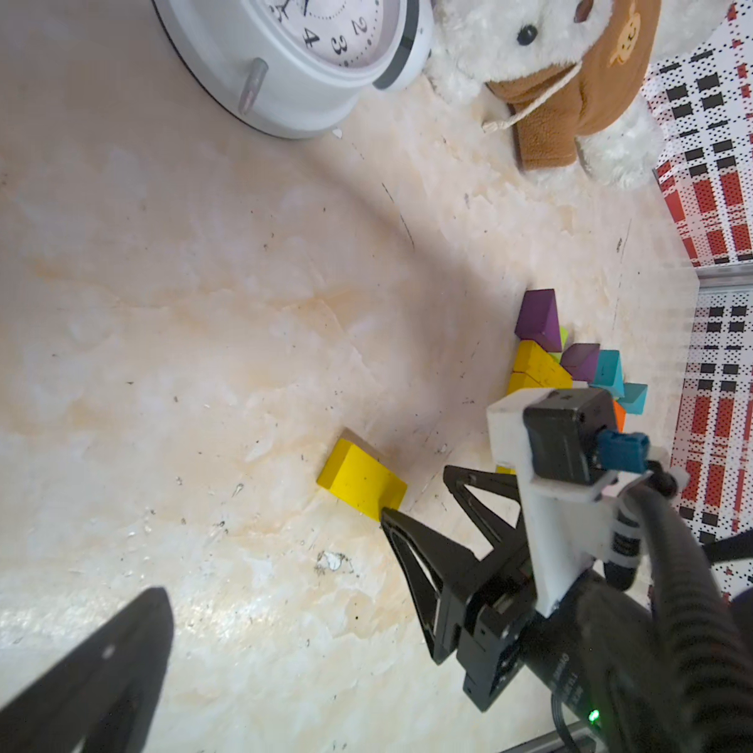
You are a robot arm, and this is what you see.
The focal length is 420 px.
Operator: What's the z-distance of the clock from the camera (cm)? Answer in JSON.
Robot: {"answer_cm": 19.9}
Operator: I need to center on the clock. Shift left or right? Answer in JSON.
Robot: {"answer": "left"}
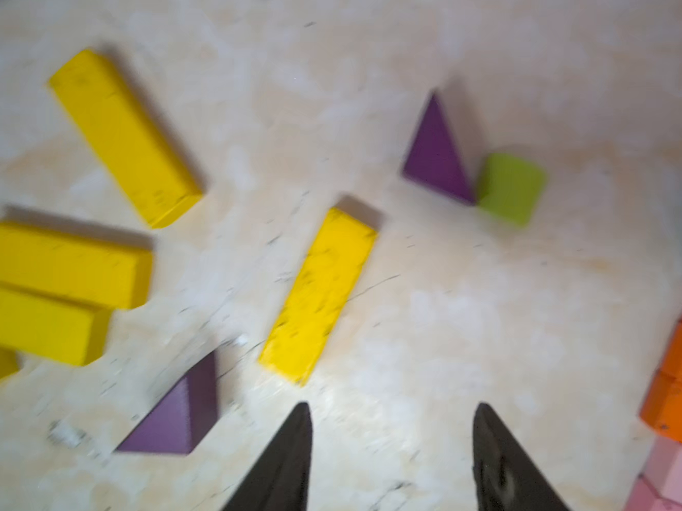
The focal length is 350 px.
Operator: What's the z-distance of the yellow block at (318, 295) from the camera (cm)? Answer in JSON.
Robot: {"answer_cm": 18.9}
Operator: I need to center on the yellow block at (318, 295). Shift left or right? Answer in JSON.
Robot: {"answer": "left"}
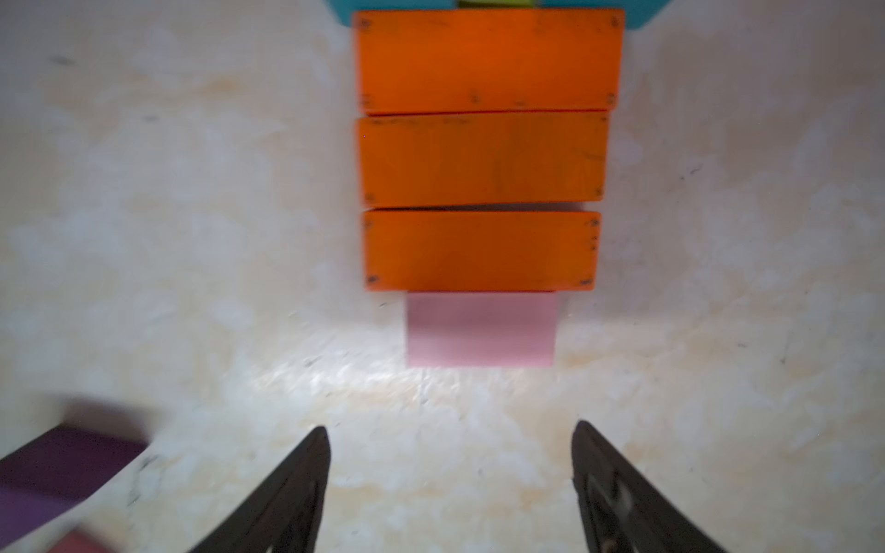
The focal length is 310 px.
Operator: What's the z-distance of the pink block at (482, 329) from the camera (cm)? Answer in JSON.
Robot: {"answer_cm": 12.8}
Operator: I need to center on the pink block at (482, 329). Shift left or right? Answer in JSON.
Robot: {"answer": "right"}
